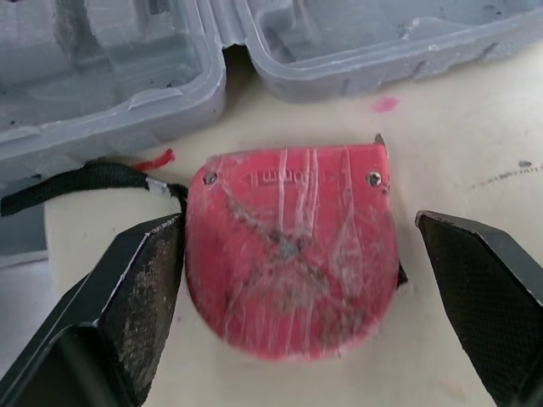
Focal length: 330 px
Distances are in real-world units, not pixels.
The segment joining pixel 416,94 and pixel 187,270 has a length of 0.093m.
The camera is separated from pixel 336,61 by 0.095m.
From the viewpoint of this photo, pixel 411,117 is 0.110m away.
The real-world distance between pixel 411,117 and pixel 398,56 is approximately 0.022m.
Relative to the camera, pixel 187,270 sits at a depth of 0.091m.
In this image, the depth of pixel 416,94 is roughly 0.112m.
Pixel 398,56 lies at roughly 0.095m from the camera.
